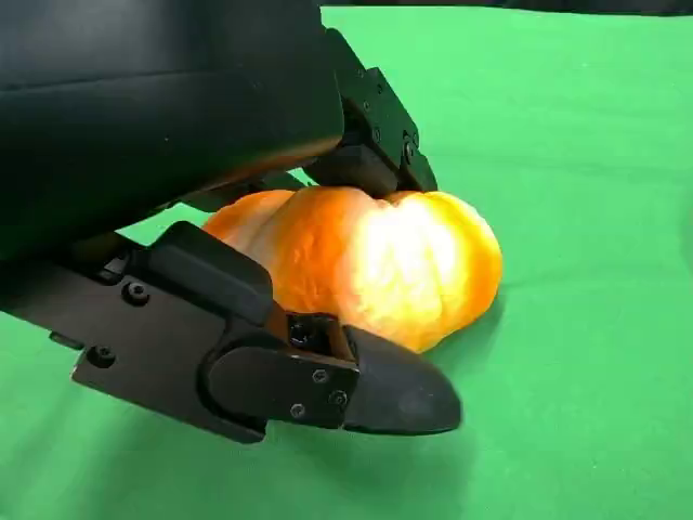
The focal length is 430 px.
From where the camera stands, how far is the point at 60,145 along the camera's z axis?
2.10 inches

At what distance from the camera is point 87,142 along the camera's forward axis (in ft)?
0.18

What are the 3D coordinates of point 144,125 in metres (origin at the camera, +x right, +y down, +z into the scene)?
(-0.029, -0.019, 0.059)

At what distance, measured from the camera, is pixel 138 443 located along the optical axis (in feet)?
0.50

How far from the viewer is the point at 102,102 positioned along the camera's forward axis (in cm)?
5.6

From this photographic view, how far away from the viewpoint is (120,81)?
57 mm

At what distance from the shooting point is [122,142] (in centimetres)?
5.8

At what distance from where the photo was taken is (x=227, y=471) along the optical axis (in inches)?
5.58

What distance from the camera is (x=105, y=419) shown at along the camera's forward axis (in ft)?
0.52

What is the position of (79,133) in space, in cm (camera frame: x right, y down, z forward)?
(-3.5, -1.7, 5.5)

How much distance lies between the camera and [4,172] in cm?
5.1
